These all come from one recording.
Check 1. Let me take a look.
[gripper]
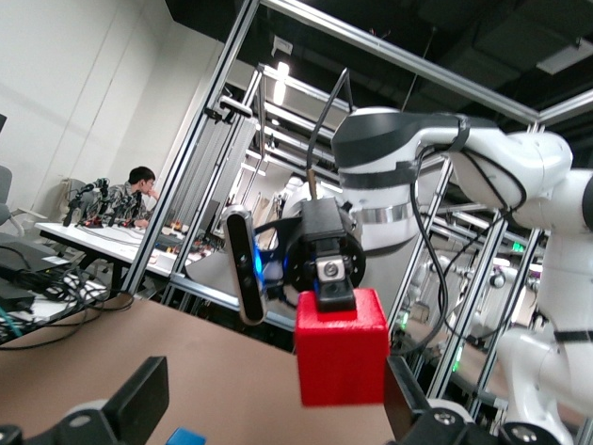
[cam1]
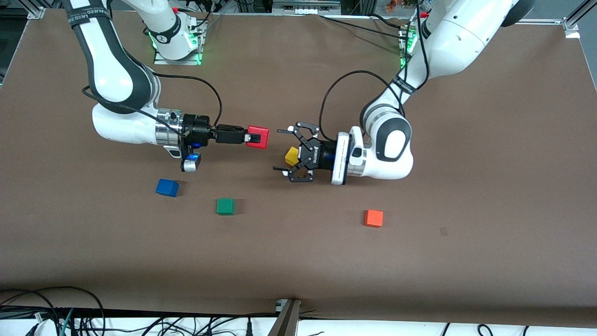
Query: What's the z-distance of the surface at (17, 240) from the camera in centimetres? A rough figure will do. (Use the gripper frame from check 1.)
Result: 118 cm
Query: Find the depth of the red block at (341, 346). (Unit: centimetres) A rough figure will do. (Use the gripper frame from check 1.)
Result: 23 cm
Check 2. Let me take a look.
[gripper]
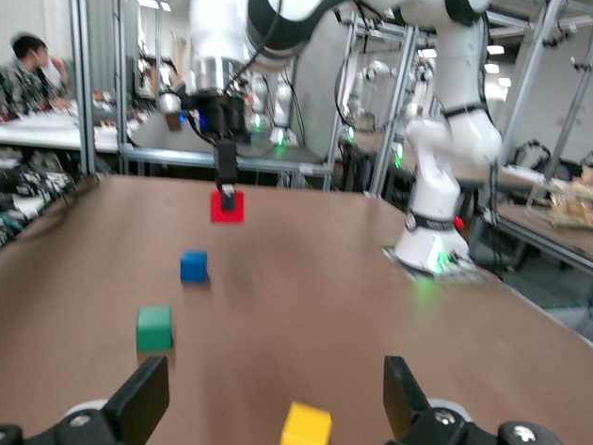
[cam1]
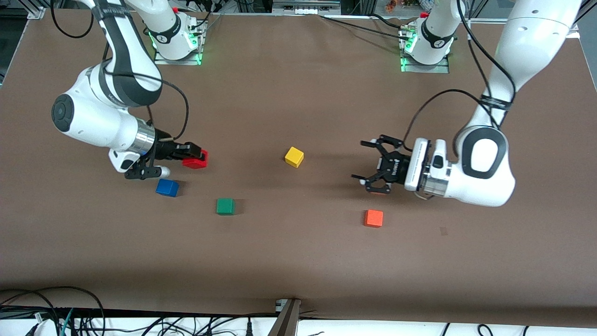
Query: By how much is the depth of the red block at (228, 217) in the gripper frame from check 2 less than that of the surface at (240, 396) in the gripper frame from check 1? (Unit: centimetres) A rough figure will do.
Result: 22 cm
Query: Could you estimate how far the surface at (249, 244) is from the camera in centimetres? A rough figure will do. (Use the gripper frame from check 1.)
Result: 31 cm
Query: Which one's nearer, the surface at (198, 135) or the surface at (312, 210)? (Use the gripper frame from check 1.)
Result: the surface at (312, 210)
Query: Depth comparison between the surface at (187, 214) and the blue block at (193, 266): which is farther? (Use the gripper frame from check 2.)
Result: the surface at (187, 214)
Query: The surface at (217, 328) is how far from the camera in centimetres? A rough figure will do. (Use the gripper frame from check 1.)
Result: 132 cm
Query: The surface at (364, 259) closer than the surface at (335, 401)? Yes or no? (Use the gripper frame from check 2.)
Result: no
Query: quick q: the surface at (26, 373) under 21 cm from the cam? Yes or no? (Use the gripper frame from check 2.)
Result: no
